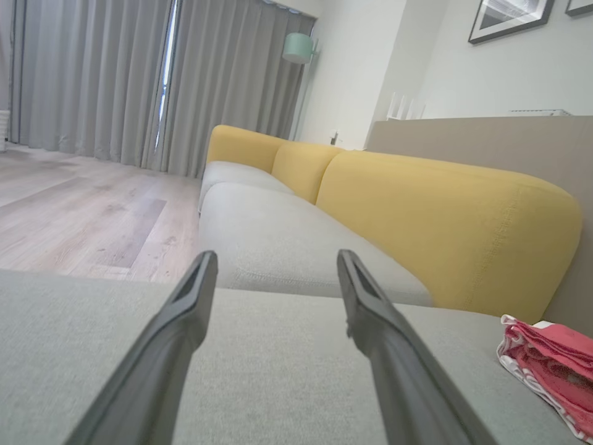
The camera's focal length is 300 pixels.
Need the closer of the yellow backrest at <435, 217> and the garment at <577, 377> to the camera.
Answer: the garment
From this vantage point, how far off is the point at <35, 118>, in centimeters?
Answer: 288.9 cm
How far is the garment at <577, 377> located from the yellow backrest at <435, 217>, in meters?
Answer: 0.597 m
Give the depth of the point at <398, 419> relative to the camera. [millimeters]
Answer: 62 mm
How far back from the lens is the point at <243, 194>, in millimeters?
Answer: 1261 mm
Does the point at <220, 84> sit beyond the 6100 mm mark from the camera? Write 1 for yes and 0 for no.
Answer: 0
